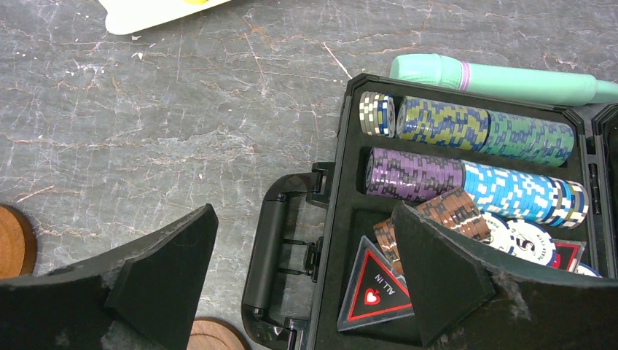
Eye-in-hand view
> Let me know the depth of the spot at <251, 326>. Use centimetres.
24.7
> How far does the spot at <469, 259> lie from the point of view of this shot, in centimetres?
8.2
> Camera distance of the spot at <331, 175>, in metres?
0.254
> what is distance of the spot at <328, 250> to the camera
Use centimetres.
23.6
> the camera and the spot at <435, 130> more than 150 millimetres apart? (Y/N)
Y.
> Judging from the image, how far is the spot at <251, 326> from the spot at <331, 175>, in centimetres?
13.5
